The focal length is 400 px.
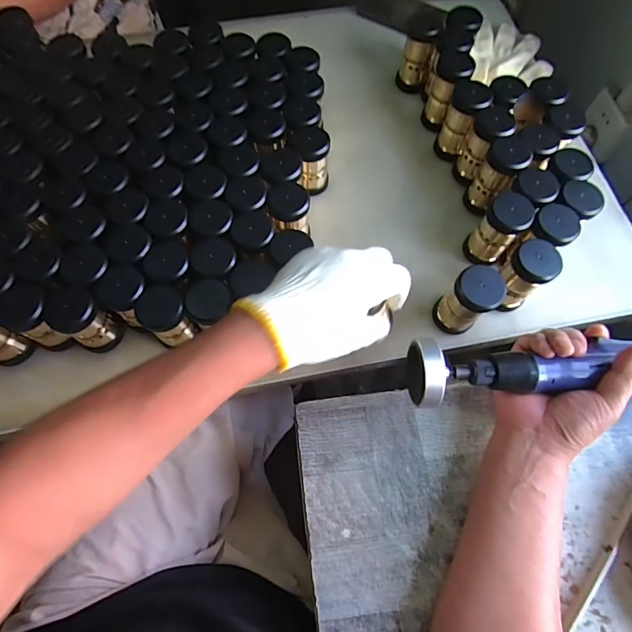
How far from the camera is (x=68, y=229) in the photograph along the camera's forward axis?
1.343 ft

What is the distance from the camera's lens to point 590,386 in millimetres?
349

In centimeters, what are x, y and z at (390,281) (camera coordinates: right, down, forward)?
(6.6, -3.0, 35.0)

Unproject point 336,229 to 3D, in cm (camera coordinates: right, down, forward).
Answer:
(2.5, -10.9, 49.9)

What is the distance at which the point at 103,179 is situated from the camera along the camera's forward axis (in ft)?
1.436

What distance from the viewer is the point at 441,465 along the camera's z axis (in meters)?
0.395

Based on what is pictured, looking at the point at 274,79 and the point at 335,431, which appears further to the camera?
the point at 274,79

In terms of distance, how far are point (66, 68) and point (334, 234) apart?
39.9 centimetres

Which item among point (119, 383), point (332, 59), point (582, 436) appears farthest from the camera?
point (332, 59)

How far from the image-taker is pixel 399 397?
422mm

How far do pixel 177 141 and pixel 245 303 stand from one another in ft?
0.895

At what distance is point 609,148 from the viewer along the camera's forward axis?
2.098 ft

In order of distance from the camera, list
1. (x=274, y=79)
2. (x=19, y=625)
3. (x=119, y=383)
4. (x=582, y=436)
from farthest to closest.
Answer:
(x=274, y=79) > (x=19, y=625) > (x=582, y=436) > (x=119, y=383)

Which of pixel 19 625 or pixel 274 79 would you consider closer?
pixel 19 625

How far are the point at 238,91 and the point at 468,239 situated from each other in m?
0.332

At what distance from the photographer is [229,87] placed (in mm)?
491

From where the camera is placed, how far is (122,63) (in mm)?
512

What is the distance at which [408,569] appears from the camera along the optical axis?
0.361m

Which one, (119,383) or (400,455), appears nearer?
(119,383)

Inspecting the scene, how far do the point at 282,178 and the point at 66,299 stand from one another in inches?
9.92

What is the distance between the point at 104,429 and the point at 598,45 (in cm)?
85.2

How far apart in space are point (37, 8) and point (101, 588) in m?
0.825

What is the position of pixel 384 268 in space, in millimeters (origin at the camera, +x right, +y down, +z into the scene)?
(60, -42, 349)
